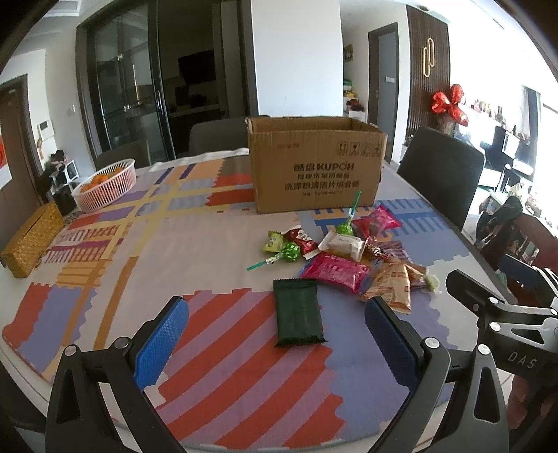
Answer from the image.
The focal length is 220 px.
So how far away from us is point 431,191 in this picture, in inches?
26.2
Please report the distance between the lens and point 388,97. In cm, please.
259.2
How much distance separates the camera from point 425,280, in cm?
24.0
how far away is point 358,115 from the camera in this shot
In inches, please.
119.3
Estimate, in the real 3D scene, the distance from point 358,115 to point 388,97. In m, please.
0.646
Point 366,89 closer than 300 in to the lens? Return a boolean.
true
